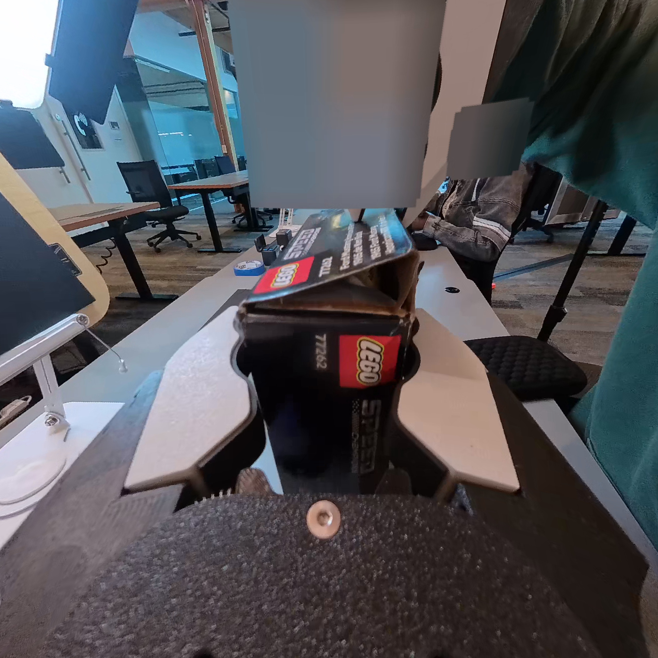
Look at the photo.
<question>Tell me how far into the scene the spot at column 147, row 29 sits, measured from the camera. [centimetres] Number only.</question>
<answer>446</answer>
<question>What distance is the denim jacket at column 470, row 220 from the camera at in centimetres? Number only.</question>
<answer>101</answer>
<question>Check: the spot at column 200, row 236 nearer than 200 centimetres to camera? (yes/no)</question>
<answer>No</answer>
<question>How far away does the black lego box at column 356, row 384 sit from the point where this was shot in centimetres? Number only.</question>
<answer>9</answer>
